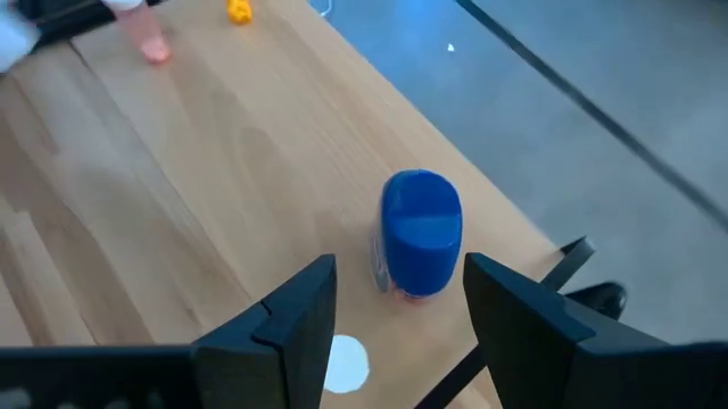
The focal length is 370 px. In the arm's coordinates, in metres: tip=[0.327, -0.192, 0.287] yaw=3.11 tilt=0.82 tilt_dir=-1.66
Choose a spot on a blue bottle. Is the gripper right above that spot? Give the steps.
Blue bottle: pixel (418, 225)
Where the gripper would land: (373, 332)
Offset right in the picture ≈ 0.016 m
Offset up in the picture ≈ 0.038 m
Picture right, in the arm's axes = (cos(yaw), sin(yaw)) = (cos(3.11), sin(3.11)) = (-1.000, 0.032)
Picture up, in the arm's axes = (-sin(yaw), cos(yaw)) = (-0.032, -1.000)
Move = offset right × picture right + offset up × picture up = 0.016 × (-1.000, 0.032) + 0.038 × (-0.032, -1.000) = (-0.017, -0.037) m
Goal = tip + move = (0.327, -0.192) + (-0.017, -0.037) = (0.310, -0.229) m
Distance to move = √((-0.017)² + (-0.037)²) = 0.041 m
Lined up (within 0.02 m)? 0.041 ≥ 0.02, so no
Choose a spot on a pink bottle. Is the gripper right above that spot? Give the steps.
Pink bottle: pixel (134, 17)
Where the gripper would land: (373, 332)
Offset right in the picture ≈ -0.183 m
Offset up in the picture ≈ 0.213 m
Picture right, in the arm's axes = (cos(yaw), sin(yaw)) = (cos(3.11), sin(3.11)) = (-1.000, 0.032)
Picture up, in the arm's axes = (-sin(yaw), cos(yaw)) = (-0.032, -1.000)
Move = offset right × picture right + offset up × picture up = -0.183 × (-1.000, 0.032) + 0.213 × (-0.032, -1.000) = (0.176, -0.219) m
Goal = tip + move = (0.327, -0.192) + (0.176, -0.219) = (0.503, -0.411) m
Distance to move = √(0.176² + (-0.219)²) = 0.281 m
Lined up (within 0.02 m)? 0.281 ≥ 0.02, so no
